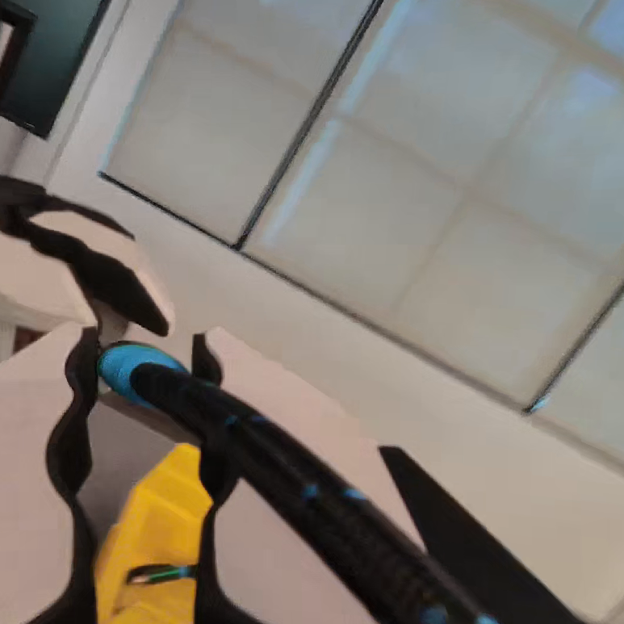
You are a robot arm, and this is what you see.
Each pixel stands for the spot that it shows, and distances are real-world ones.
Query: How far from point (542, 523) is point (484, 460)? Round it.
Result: ~0.4 m
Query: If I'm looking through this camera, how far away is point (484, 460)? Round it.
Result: ~3.2 m
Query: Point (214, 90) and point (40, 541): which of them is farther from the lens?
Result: point (214, 90)
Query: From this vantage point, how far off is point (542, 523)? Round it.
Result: ~3.3 m
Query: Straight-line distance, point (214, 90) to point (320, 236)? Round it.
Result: ~0.8 m
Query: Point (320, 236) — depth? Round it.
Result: ~3.0 m
